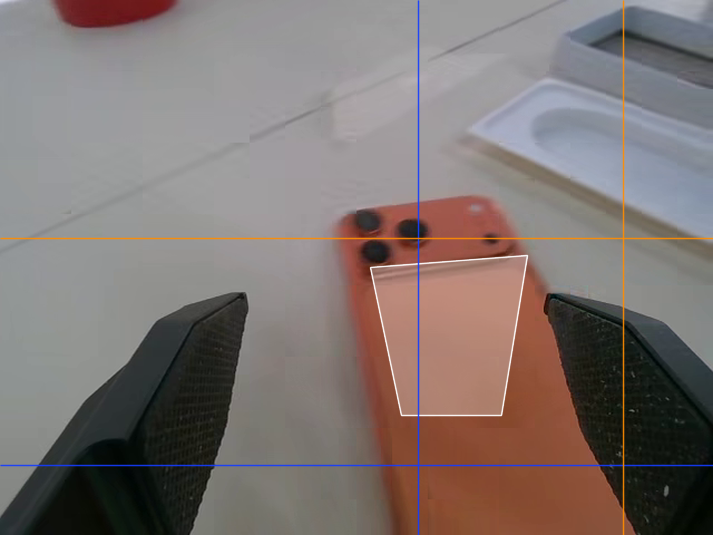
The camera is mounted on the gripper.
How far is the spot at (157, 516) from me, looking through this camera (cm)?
About 6.1 cm.

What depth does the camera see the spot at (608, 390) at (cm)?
About 7.7 cm.

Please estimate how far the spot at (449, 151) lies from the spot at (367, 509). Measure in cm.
About 19.6 cm.

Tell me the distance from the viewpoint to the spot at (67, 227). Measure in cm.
About 22.1 cm.

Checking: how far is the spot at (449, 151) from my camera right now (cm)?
About 25.3 cm.

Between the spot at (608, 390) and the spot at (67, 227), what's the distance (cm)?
About 24.5 cm.

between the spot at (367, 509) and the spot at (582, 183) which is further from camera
The spot at (582, 183).

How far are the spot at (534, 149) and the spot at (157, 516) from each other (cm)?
About 24.5 cm.

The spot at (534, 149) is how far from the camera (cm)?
About 24.4 cm.

